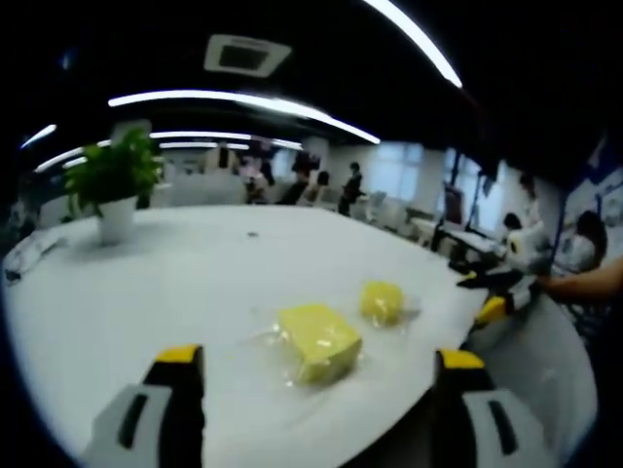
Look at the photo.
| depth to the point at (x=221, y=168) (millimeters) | 2194 |
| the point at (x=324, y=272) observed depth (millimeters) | 447 |
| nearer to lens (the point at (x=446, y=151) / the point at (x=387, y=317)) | point at (x=387, y=317) |
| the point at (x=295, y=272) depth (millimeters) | 420 |
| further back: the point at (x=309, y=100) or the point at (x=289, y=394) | point at (x=309, y=100) |
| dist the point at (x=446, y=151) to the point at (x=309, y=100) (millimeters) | 3309 |
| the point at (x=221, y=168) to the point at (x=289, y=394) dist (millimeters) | 2660 |
